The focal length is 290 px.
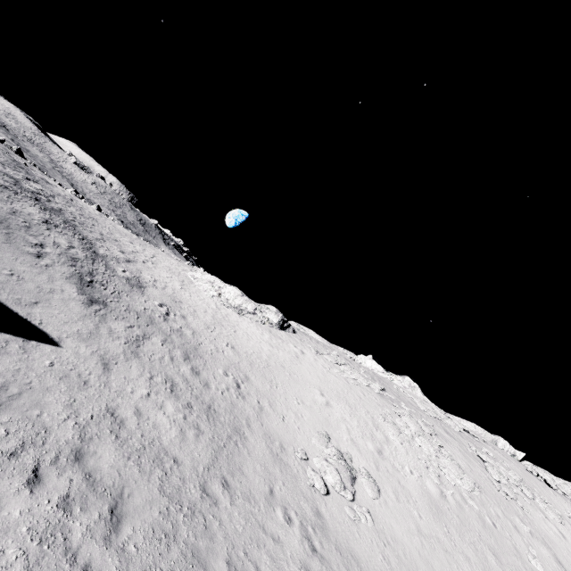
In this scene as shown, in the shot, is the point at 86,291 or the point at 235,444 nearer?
the point at 235,444

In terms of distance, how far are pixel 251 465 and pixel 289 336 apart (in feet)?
73.8

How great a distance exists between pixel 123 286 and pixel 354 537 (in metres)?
19.2

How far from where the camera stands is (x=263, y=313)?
34.2 m

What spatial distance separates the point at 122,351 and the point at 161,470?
6.20 m

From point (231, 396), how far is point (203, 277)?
2319 cm

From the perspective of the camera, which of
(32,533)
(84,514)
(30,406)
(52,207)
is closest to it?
(32,533)

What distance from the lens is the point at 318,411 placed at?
2064cm

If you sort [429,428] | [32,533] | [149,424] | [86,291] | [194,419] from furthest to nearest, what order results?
[429,428] > [86,291] > [194,419] > [149,424] > [32,533]

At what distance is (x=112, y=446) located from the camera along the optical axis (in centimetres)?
860

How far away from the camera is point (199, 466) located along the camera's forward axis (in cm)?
1022

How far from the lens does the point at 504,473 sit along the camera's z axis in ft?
89.6

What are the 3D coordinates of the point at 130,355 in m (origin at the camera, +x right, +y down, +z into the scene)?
(-7.23, 3.27, 13.33)

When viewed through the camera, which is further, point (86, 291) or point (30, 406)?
point (86, 291)

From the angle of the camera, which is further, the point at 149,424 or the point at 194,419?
the point at 194,419

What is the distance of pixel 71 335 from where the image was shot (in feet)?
38.3

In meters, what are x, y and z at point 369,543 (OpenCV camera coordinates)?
(3.61, 11.07, 12.23)

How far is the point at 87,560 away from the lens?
575cm

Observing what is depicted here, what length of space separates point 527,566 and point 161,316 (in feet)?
89.6

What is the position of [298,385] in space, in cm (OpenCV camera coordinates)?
(103, 799, 2272)

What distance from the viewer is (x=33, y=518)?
579cm

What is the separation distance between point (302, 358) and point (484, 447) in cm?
2374

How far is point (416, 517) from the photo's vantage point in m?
15.7
